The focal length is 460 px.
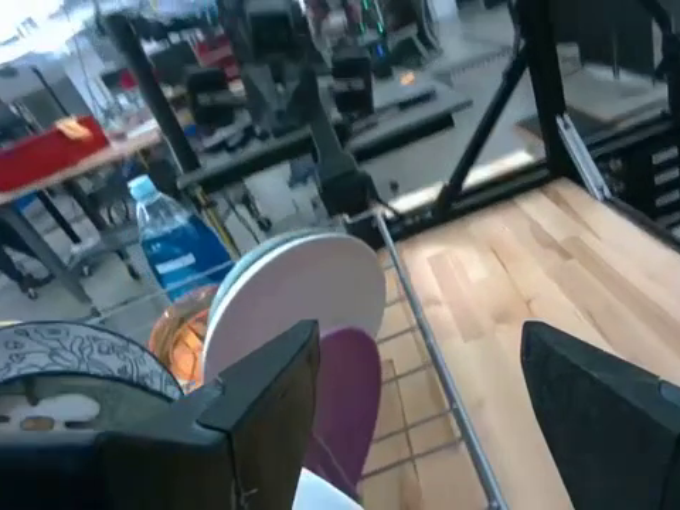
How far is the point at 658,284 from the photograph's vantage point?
475 mm

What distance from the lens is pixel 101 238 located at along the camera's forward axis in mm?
3637

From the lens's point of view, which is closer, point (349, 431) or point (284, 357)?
point (284, 357)

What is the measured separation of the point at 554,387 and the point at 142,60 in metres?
1.25

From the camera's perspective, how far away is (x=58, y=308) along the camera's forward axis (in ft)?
11.43

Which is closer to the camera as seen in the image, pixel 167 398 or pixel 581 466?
pixel 581 466

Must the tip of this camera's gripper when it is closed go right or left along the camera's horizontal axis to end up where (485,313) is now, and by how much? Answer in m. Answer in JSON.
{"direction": "right", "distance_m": 0.159}

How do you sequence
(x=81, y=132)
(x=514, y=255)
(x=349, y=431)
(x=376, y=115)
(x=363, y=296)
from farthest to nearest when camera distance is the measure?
1. (x=81, y=132)
2. (x=376, y=115)
3. (x=514, y=255)
4. (x=363, y=296)
5. (x=349, y=431)

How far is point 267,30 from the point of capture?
0.46 meters

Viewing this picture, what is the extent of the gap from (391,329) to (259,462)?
540mm

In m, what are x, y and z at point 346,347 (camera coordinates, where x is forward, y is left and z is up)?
(0.303, -0.005, -0.061)

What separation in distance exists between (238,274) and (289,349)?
286mm

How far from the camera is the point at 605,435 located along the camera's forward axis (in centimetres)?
7.0

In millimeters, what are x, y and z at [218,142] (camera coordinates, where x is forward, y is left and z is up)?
(1342, 341, 320)

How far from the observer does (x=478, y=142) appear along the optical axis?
2.362 feet

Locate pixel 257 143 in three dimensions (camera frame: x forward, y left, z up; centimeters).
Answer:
(120.5, 21.0, 28.6)

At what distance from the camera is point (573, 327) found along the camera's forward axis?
1.563 ft

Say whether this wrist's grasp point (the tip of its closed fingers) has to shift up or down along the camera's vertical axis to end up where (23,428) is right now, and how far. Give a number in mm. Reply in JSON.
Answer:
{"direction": "down", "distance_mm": 105}

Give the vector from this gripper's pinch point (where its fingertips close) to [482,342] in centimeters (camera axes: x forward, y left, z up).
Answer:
(40.5, -14.4, -8.0)

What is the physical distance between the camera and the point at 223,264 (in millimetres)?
687

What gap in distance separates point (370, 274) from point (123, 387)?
0.22m

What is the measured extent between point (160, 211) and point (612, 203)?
0.64 meters

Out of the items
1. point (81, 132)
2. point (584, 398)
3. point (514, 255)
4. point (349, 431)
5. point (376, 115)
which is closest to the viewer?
point (584, 398)

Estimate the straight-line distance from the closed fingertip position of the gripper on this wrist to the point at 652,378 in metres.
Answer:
0.05

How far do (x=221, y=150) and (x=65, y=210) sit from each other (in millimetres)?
3182

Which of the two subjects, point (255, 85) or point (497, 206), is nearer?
point (255, 85)

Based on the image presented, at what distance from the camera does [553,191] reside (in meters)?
0.73
